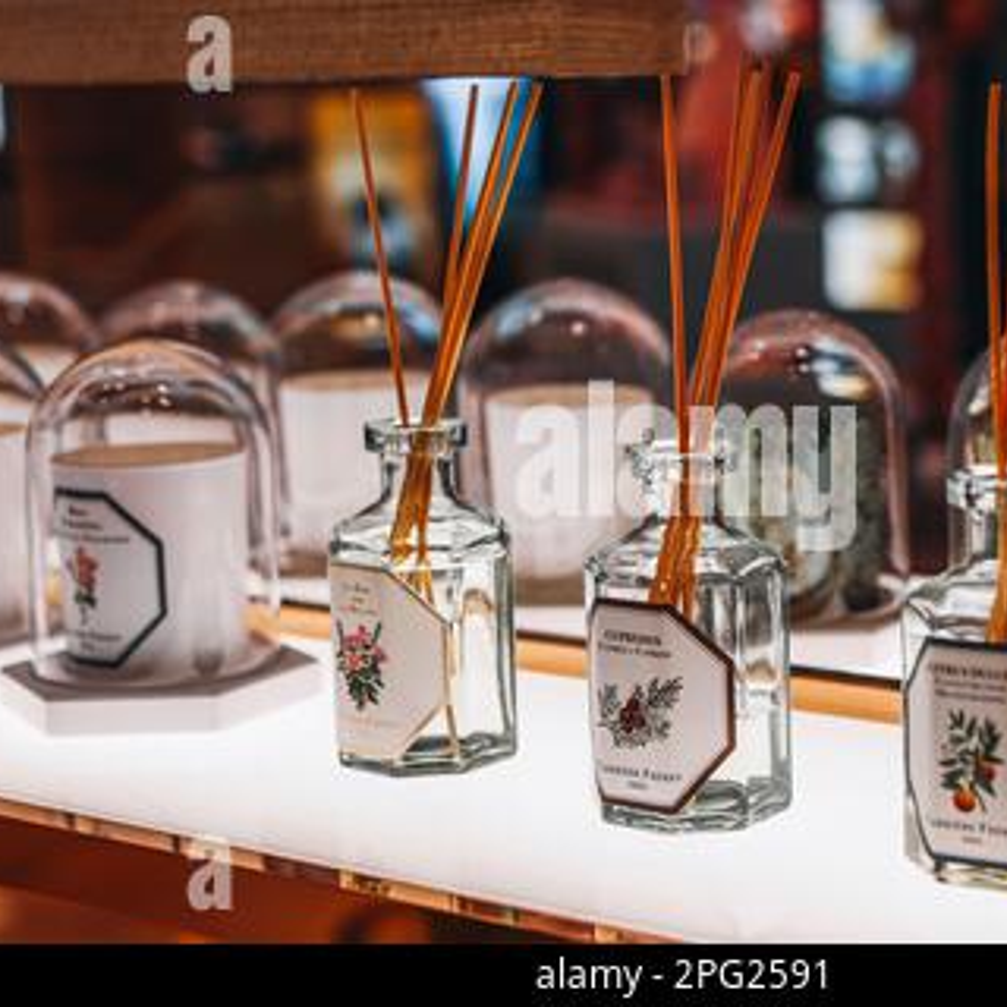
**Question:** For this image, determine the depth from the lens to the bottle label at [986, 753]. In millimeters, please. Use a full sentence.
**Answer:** Measured from the camera, the bottle label at [986, 753] is 1140 millimeters away.

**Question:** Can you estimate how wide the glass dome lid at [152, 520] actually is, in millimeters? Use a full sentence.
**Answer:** The true width of the glass dome lid at [152, 520] is 100 millimeters.

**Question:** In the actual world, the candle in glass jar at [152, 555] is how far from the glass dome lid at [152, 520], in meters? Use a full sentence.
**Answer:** The direct distance between the candle in glass jar at [152, 555] and the glass dome lid at [152, 520] works out to 0.014 meters.

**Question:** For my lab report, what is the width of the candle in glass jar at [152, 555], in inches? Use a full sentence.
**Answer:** The estimated width of the candle in glass jar at [152, 555] is 3.0 inches.

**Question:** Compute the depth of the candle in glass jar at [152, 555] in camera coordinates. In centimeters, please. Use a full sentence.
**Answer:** The distance from the camera to the candle in glass jar at [152, 555] is 138.4 centimeters.

